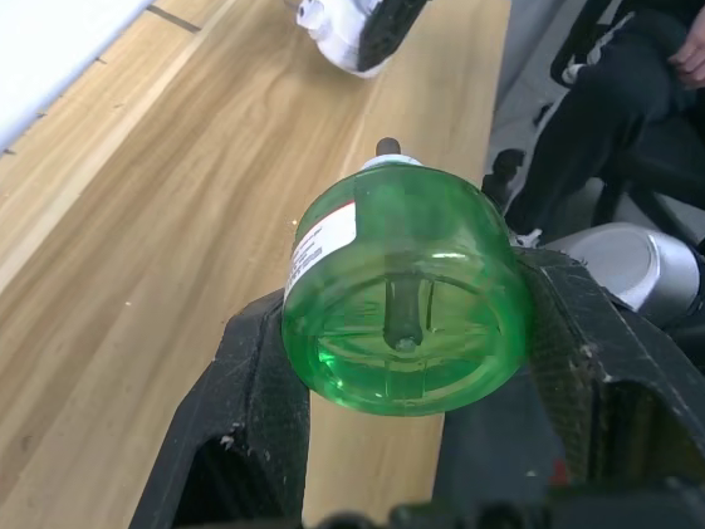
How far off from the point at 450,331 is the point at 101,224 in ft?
0.829

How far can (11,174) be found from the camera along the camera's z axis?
0.277 meters

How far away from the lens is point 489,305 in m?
0.080

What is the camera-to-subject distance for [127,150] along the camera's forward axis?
0.309 metres

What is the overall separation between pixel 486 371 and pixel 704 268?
1.058 feet

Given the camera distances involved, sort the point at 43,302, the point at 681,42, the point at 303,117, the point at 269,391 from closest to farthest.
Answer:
the point at 269,391
the point at 43,302
the point at 303,117
the point at 681,42

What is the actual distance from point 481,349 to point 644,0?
3.432 feet

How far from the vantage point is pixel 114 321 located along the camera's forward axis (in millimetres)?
256

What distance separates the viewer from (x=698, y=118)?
0.866 metres

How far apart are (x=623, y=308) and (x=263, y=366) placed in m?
0.053

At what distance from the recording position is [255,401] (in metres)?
0.067

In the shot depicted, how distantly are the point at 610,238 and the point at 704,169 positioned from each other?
0.683 meters

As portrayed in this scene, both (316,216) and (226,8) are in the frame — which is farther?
(226,8)

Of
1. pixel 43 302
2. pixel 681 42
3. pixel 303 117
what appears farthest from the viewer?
pixel 681 42

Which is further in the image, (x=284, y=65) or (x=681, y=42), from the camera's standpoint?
(x=681, y=42)

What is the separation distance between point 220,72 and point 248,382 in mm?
350

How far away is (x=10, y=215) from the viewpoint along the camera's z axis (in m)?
0.265

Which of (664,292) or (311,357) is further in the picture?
(664,292)

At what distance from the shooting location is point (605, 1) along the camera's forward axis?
0.885m

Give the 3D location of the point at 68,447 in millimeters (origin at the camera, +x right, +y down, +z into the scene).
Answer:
(-126, 82, 222)

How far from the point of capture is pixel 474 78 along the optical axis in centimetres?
45.3

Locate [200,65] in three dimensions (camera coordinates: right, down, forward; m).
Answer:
(-0.113, -0.148, 0.366)

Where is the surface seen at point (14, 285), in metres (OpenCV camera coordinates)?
(-0.169, 0.011, 0.248)
